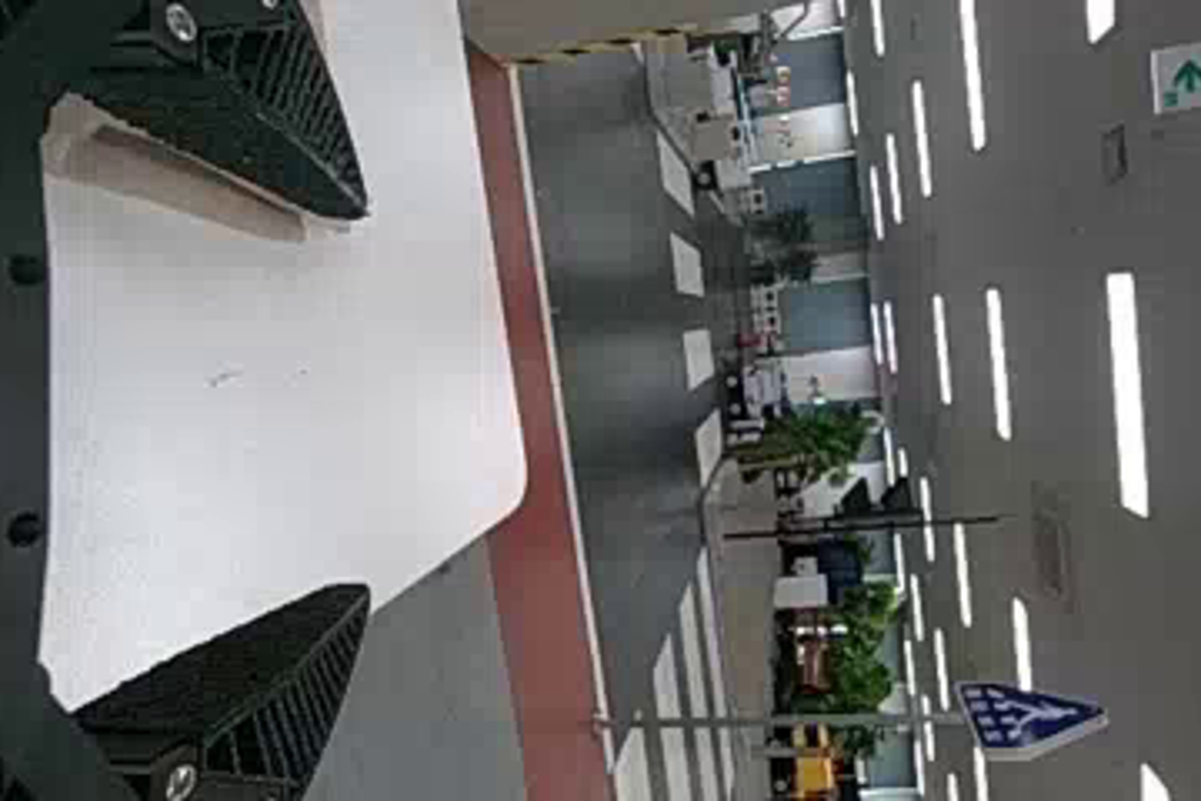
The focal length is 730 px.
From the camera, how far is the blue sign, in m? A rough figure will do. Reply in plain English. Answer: The z-distance from the camera to the blue sign is 2.7m.
